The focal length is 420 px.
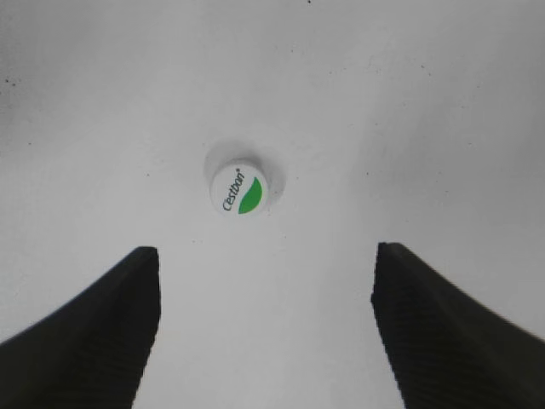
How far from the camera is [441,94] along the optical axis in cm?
22.0

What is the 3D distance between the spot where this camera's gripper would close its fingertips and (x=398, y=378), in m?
0.042

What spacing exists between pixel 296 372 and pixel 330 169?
0.407 ft

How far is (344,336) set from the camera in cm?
24.8

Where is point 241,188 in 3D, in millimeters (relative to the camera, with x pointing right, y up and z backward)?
(-17, 0, -212)

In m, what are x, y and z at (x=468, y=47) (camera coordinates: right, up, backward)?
(0.100, 0.073, -0.216)

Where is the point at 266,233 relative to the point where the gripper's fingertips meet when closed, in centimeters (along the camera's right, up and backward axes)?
(-0.3, 0.1, -11.0)

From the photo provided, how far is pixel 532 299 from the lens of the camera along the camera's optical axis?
0.251m

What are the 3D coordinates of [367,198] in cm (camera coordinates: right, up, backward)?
(5.1, -0.6, -23.1)

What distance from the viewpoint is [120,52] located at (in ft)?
0.670

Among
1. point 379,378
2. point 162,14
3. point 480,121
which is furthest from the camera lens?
point 379,378

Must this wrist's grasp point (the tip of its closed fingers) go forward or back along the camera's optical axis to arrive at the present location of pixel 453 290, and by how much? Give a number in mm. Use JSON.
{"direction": "back", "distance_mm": 29}

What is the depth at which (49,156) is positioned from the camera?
21.3cm

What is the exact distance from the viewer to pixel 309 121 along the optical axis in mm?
219

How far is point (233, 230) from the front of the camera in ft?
0.751

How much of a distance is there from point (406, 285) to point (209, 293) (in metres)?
0.158

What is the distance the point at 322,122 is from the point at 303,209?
4.8 cm

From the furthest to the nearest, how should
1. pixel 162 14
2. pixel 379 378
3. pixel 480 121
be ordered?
pixel 379 378 → pixel 480 121 → pixel 162 14

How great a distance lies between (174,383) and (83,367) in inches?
7.60

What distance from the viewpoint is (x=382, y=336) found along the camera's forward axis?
11.7 centimetres

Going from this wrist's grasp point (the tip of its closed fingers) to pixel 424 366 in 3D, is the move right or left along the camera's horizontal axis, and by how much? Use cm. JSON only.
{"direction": "right", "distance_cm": 3.3}

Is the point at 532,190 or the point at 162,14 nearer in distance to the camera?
the point at 162,14

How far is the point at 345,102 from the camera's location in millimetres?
218

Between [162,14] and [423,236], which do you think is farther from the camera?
[423,236]

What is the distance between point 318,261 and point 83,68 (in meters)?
0.157

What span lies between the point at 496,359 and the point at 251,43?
7.02 inches
